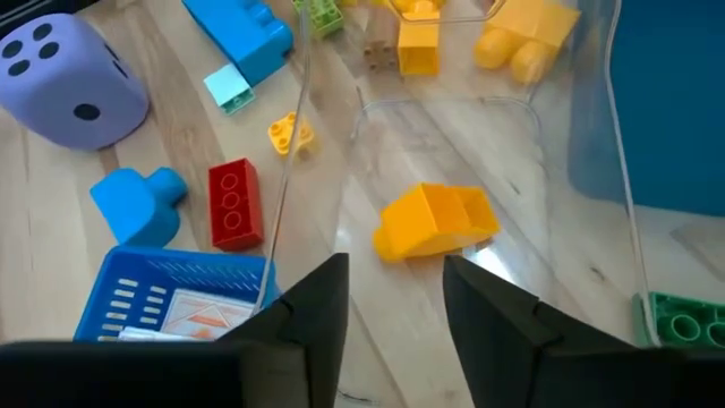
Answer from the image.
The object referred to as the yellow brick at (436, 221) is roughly 0.079 m long.
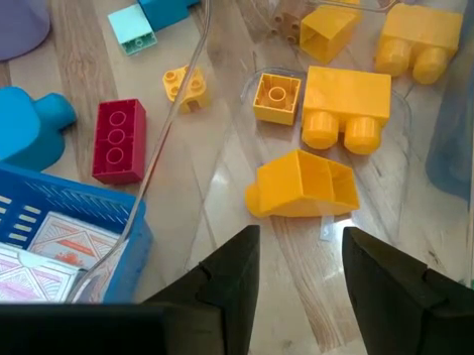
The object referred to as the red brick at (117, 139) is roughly 0.069 m long.
